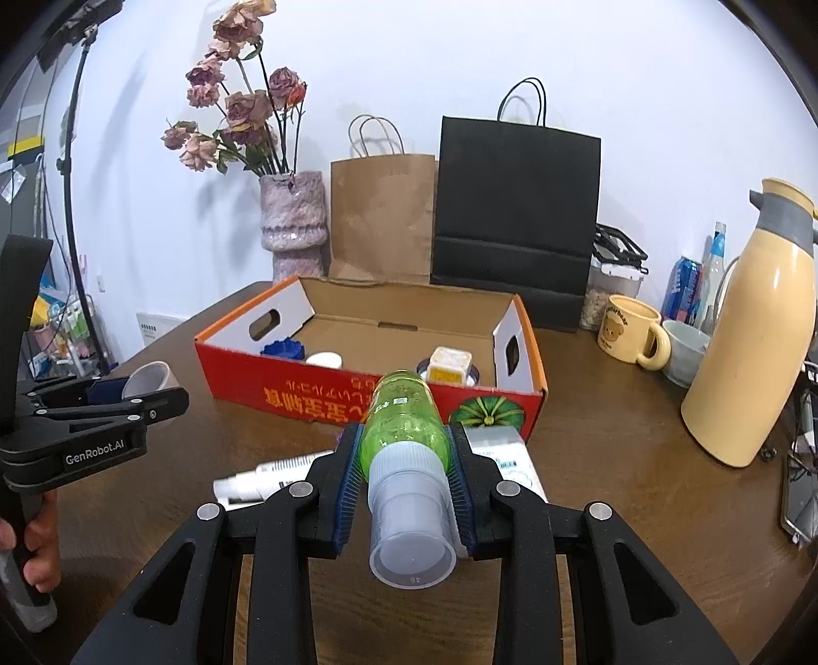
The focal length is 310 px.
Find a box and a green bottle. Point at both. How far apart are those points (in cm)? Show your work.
Box: at (382, 329), depth: about 45.4 cm
Green bottle: at (402, 409), depth: about 11.0 cm
Offset in the image plane: about 5.7 cm
Depth offset = 45.4 - 11.0 = 34.4 cm
Straight-line distance = sqrt(offset in the image plane^2 + depth offset^2) = sqrt(5.7^2 + 34.4^2) = 34.9 cm
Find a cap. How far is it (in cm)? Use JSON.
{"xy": [410, 546], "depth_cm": 6.0}
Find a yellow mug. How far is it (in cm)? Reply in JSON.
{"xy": [629, 329], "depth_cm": 36.7}
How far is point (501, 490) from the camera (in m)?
0.072
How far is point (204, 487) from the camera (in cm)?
19.8
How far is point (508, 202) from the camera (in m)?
0.415
